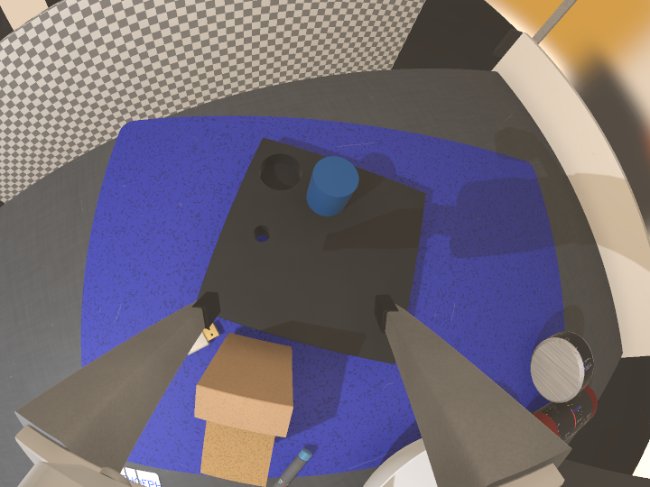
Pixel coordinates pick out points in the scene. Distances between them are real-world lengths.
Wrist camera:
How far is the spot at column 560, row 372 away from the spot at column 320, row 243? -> 0.311 meters
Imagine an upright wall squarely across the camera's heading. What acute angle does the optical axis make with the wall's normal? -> 71°
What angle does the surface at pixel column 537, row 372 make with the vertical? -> 0°
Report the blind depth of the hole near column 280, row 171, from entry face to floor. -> 0.017 meters
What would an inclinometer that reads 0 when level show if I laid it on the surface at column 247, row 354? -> 72°
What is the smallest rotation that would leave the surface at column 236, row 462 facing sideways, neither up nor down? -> 90°
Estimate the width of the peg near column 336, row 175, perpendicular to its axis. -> 0.036 meters
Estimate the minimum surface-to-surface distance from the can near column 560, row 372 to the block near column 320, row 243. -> 0.198 meters
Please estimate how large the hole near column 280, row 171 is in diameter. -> 0.039 meters
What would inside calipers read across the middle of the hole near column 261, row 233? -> 0.014 meters
